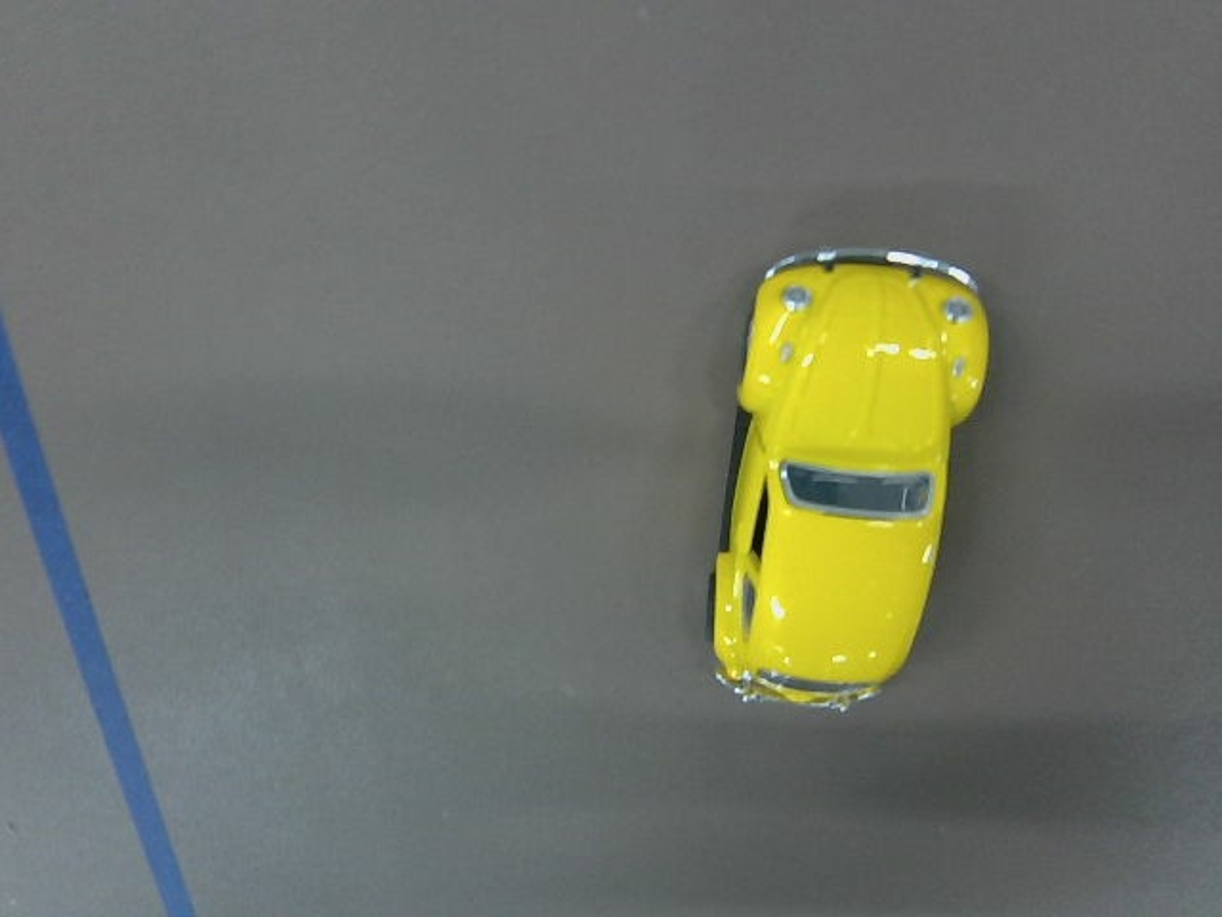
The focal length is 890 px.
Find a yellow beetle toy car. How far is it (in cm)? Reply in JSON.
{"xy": [867, 339], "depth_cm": 17.7}
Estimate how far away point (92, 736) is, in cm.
26.9
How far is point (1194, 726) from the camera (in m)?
0.241
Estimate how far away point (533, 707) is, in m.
0.253
